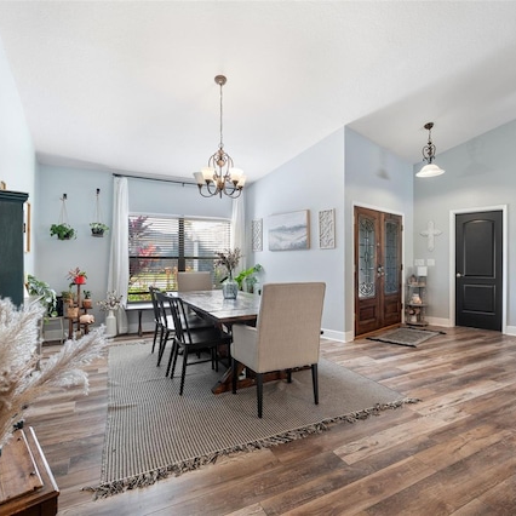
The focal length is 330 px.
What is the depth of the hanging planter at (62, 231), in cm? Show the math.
Edges: (49, 232), (75, 232)
True size: about 38.2 cm
Apparent size = 75 - 49 = 26 px
Depth = focal length * true size / apparent size = 330 * 38.2 / 26 = 484.8 cm
